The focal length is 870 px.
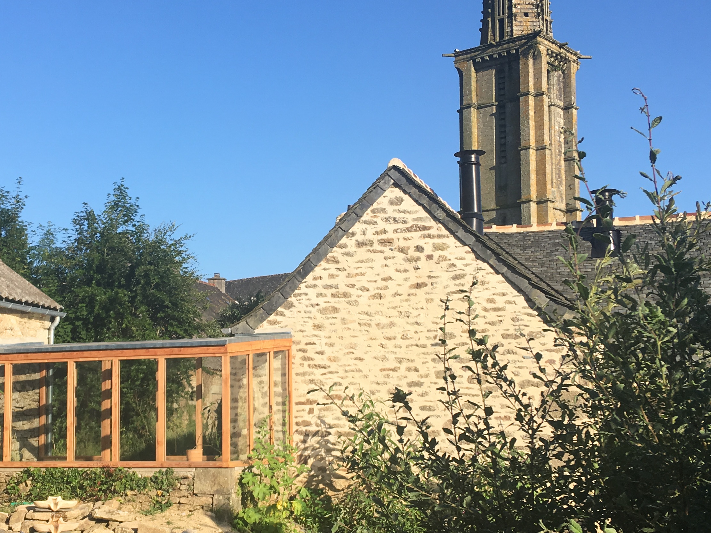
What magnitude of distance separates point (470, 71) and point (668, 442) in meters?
40.4

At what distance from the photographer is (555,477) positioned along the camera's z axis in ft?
10.1

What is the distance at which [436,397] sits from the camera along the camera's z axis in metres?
11.0

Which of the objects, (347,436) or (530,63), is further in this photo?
(530,63)

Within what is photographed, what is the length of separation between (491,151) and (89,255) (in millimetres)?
25542

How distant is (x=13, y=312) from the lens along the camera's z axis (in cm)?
1410

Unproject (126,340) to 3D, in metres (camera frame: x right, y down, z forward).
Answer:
(-4.86, 1.57, 17.92)

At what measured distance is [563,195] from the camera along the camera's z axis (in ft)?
135

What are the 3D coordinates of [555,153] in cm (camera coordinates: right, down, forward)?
(889, -507, 4054)

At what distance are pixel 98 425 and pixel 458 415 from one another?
1333cm

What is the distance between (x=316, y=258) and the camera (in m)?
11.9

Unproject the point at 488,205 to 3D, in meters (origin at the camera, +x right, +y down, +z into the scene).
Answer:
(6.10, -2.81, 41.58)

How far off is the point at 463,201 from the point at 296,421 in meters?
7.70

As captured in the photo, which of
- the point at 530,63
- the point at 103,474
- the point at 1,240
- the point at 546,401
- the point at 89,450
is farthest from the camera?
the point at 530,63

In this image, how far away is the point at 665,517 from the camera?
8.75 ft

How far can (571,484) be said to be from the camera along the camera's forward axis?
3.19 meters

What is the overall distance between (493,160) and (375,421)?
128 feet

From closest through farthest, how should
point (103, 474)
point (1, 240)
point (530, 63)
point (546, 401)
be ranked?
point (546, 401) → point (103, 474) → point (1, 240) → point (530, 63)

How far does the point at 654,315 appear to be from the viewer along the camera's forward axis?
2.64 metres

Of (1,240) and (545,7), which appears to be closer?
(1,240)

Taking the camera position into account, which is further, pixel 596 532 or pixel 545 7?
pixel 545 7

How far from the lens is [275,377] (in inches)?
459

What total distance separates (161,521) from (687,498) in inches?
316
